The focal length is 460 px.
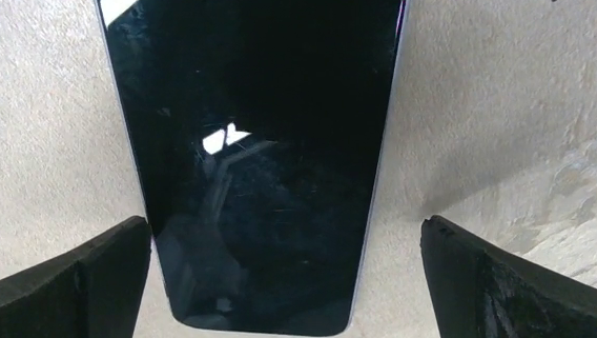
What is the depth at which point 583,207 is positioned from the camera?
6.06 inches

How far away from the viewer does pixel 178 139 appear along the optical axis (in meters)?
0.126

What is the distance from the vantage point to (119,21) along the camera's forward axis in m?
0.106

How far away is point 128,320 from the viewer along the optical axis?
128 millimetres

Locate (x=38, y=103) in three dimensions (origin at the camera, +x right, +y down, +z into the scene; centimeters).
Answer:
(-7.4, -1.8, 12.7)

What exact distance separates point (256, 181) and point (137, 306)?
5.2cm

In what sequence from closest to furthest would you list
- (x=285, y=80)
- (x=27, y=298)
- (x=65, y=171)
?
1. (x=27, y=298)
2. (x=285, y=80)
3. (x=65, y=171)

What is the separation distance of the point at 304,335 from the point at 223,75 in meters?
0.119

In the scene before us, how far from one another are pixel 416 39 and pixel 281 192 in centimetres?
5.7

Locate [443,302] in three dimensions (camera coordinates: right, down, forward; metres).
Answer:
(0.041, 0.038, 0.130)

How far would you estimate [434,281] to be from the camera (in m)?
0.137

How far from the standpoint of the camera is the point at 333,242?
0.151 meters

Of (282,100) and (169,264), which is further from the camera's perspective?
(169,264)

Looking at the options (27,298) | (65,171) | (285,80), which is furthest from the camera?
(65,171)

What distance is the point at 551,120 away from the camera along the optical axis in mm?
132

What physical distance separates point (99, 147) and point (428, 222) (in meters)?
0.105

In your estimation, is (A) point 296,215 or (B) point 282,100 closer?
(B) point 282,100

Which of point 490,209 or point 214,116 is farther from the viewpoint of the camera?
point 490,209

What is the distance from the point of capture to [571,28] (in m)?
0.116

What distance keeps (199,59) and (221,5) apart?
0.015 metres

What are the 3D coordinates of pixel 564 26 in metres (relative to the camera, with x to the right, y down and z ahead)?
(0.067, -0.036, 0.116)

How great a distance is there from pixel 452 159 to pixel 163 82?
8.7 cm

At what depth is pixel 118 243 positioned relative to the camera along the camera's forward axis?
12.1 centimetres
